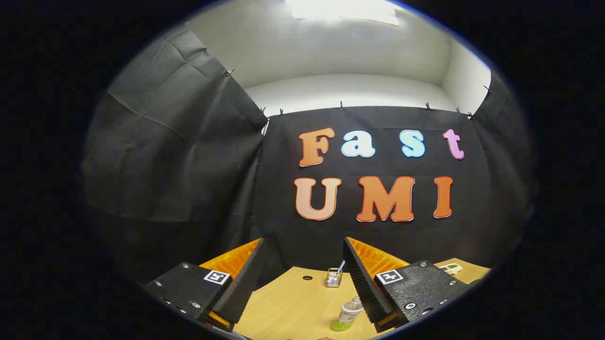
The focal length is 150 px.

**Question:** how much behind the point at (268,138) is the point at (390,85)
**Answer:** 32.7 centimeters

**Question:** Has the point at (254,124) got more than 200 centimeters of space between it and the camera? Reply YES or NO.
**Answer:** NO

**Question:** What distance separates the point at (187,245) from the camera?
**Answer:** 48.7 centimeters

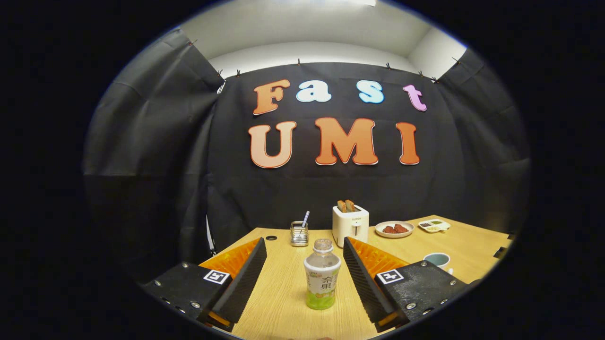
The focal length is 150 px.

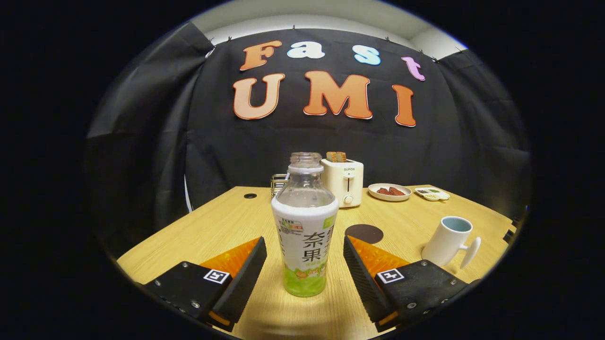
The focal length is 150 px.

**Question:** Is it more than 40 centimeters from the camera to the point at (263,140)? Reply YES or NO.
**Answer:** YES

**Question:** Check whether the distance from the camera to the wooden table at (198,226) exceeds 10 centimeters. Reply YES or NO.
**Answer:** YES

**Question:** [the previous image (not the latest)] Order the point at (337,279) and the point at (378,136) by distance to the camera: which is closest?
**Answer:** The point at (337,279)

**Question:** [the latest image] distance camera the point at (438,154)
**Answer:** 72.4 centimeters

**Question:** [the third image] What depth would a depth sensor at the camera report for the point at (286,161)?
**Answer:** 72.9 centimeters

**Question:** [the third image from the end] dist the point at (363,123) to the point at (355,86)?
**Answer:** 115.4 centimeters

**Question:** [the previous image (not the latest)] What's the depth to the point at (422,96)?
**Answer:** 79.3 centimeters

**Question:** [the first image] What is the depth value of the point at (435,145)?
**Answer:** 78.6 centimeters

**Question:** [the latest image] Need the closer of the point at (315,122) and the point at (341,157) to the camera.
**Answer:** The point at (341,157)

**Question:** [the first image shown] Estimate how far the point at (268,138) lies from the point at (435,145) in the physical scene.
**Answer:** 129.4 centimeters

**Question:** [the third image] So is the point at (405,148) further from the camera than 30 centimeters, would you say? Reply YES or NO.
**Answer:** YES

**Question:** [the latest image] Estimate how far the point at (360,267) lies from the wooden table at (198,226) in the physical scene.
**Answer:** 39.8 centimeters

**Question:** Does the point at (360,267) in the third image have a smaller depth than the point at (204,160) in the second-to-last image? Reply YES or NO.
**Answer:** YES

